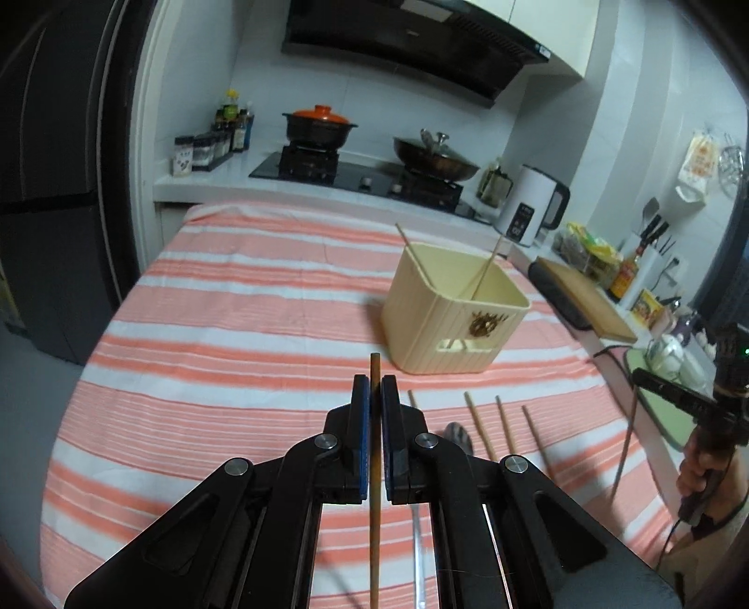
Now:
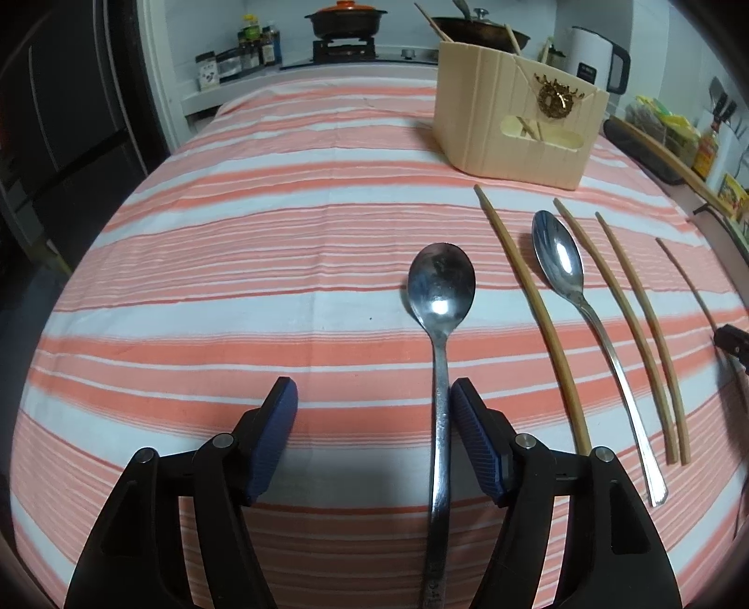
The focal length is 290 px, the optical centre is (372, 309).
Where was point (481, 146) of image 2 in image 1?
[418, 358]
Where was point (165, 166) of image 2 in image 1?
[145, 292]
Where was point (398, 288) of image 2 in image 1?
hidden
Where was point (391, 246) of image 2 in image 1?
hidden
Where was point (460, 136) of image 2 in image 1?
[404, 347]
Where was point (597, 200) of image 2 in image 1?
[501, 379]
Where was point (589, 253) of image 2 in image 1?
[481, 439]
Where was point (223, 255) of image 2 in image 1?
[238, 447]
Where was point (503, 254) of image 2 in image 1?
hidden
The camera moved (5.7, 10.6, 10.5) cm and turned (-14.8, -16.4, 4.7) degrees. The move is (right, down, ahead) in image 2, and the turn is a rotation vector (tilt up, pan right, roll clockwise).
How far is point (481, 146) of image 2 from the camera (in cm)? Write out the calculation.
In image 1: (418, 358)
Lens distortion: too large to triangulate
Depth ~ 21.2 cm
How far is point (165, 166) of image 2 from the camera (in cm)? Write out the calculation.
In image 1: (145, 292)
Lens distortion: too large to triangulate
Depth ~ 29.9 cm
